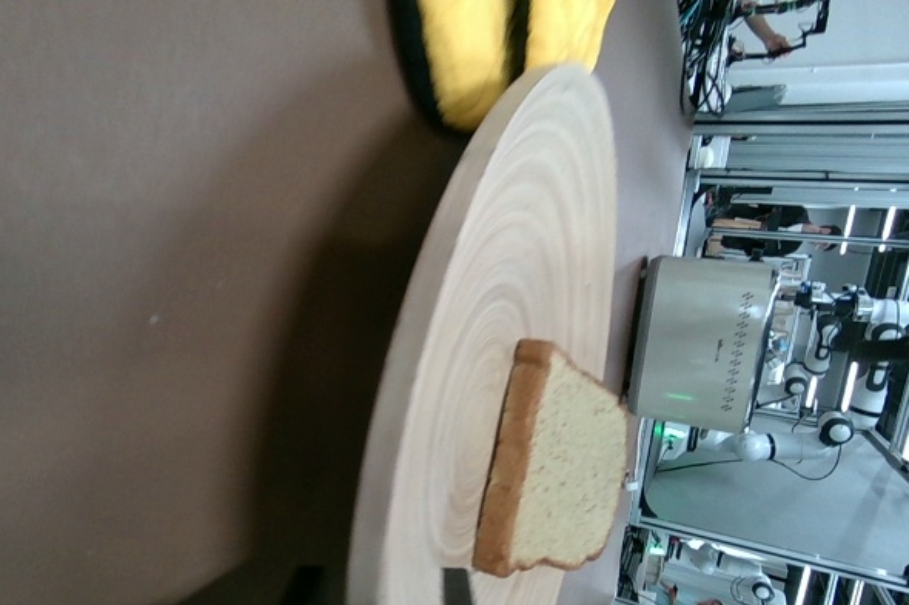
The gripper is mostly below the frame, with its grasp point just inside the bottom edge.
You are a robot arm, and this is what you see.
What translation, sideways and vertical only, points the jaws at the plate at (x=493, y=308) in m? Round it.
0.04 m right; 0.08 m up
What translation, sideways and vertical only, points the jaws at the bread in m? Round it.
0.08 m right; 0.01 m up
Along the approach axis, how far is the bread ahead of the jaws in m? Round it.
0.14 m
